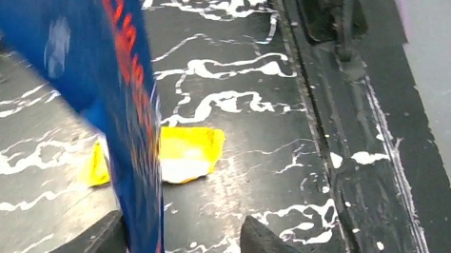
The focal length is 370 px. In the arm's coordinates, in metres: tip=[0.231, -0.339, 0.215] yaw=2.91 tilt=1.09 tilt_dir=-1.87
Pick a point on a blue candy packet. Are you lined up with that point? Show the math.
Blue candy packet: at (66, 8)
Spot straight below the gripper: (157, 242)
Offset right in the image ≈ -0.036 m
Offset up in the image ≈ 0.044 m
Image right, in the arm's axes = (cos(yaw), sin(yaw)) = (cos(2.91), sin(2.91)) = (-0.973, 0.230)
Image up, in the arm's axes = (-sin(yaw), cos(yaw)) = (-0.230, -0.973)
Move = offset right · image right + offset up · image up = -0.036 · (-0.973, 0.230) + 0.044 · (-0.230, -0.973) = (0.025, -0.051) m
Goal = tip + move = (0.231, -0.339) + (0.025, -0.051) = (0.256, -0.390) m
Distance to move = √(0.025² + (-0.051)²) = 0.057 m
Lined up (within 0.02 m)? 0.057 ≥ 0.02, so no
